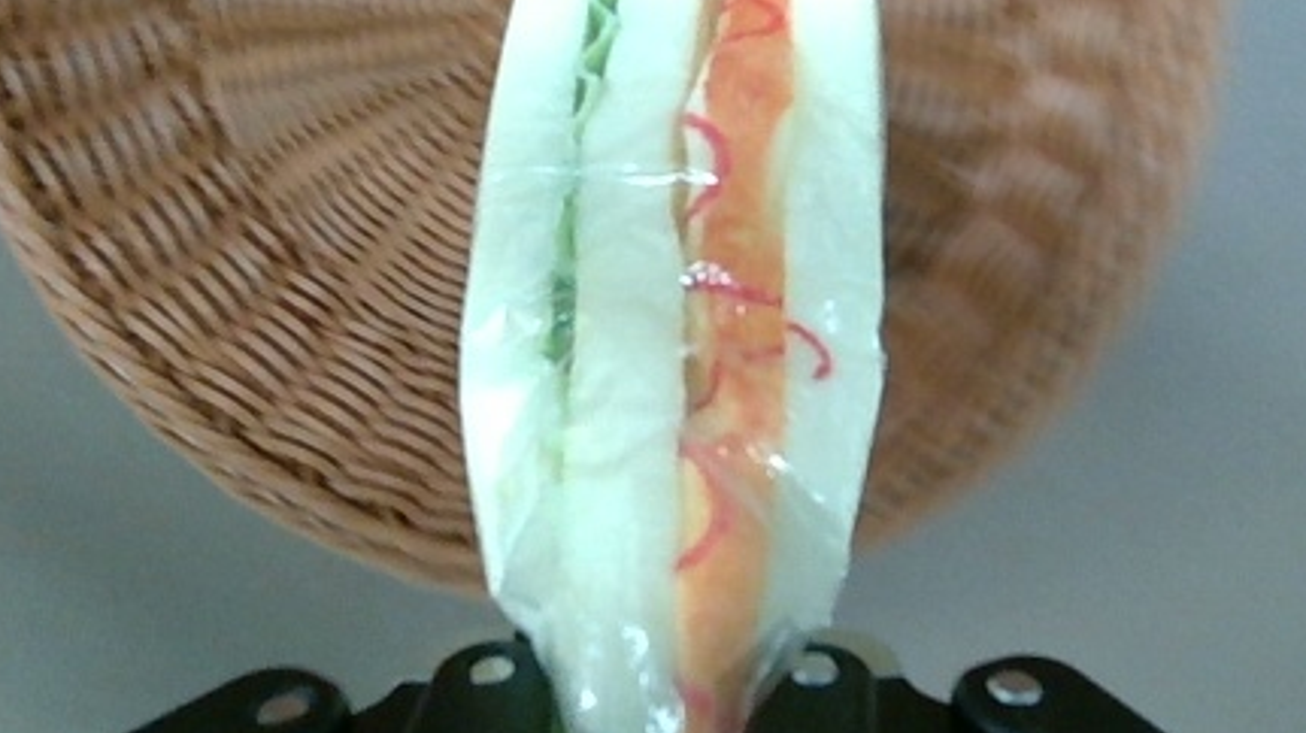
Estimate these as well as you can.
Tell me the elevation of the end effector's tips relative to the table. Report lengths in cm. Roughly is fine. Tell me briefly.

The drop is 16 cm.

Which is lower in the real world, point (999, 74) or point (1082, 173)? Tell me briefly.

It's point (999, 74).

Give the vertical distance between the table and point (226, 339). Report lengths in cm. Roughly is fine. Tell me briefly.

Its height is 4 cm.

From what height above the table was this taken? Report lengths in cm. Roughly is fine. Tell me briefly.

It's 31 cm up.

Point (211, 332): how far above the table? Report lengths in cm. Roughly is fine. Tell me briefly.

It's 4 cm up.

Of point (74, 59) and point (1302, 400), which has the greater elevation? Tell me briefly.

Point (74, 59) is higher.

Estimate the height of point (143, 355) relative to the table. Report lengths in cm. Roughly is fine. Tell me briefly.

Its height is 5 cm.

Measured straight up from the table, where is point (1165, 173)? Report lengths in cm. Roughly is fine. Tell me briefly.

It's 6 cm up.

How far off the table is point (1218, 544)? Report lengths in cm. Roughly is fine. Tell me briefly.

Its height is 0 cm.

